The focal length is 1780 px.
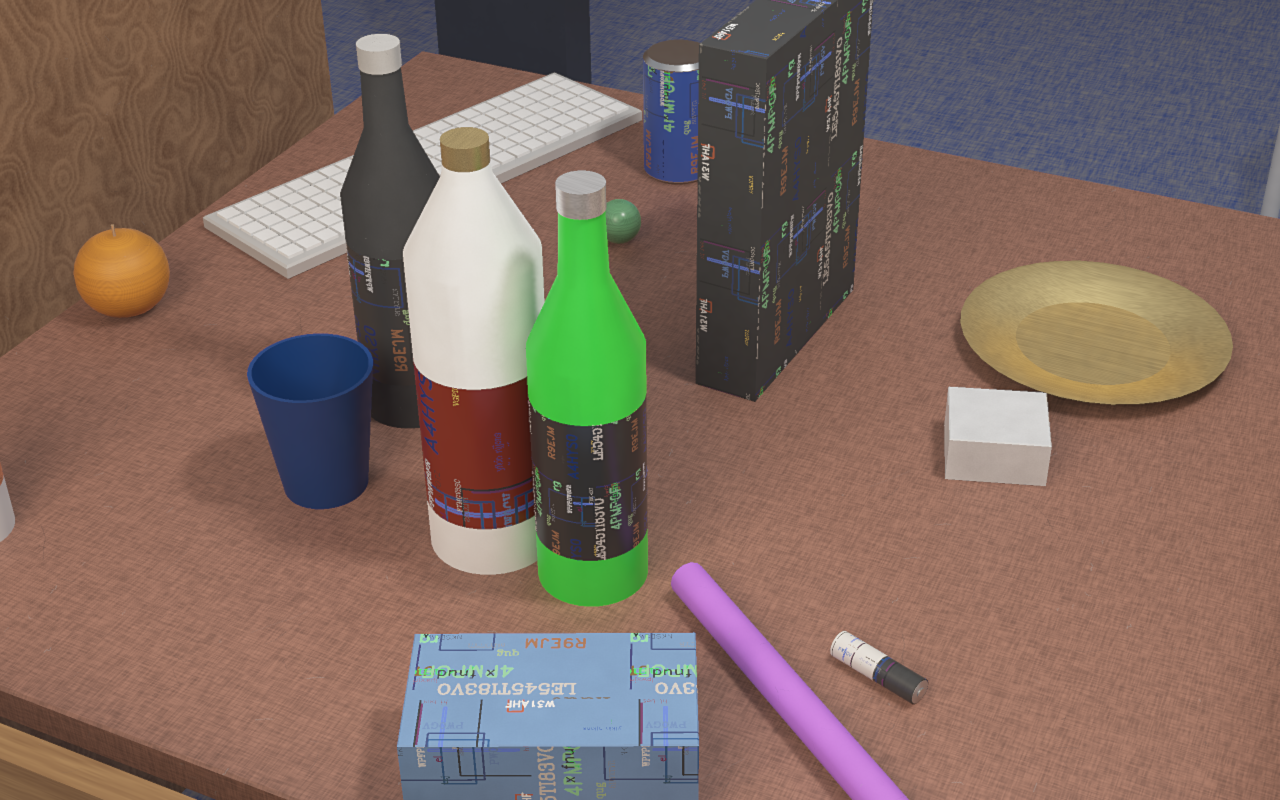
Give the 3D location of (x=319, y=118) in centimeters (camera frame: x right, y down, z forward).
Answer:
(-36.7, -32.3, 204.3)

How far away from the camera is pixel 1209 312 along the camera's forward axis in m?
1.47

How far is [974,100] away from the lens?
3648 millimetres

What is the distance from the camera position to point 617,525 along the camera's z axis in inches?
45.92

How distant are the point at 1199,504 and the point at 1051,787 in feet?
1.03

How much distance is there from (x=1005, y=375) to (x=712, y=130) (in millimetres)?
311

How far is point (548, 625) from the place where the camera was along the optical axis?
118.6 cm

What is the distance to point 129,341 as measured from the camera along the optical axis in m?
1.48

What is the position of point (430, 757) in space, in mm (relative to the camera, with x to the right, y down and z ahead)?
(-119, 203, 1014)

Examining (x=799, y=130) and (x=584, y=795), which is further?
(x=799, y=130)

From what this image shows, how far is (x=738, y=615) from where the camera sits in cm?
115.5

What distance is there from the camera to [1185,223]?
63.83 inches

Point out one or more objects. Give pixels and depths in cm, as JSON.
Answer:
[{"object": "ball", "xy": [622, 221], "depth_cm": 157.4}, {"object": "can", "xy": [671, 111], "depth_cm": 164.5}]

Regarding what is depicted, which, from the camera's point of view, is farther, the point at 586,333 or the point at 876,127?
the point at 876,127

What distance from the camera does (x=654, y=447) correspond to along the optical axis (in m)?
1.35

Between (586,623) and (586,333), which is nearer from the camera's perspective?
(586,333)

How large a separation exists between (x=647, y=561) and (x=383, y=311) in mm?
277

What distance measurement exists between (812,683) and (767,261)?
1.137ft
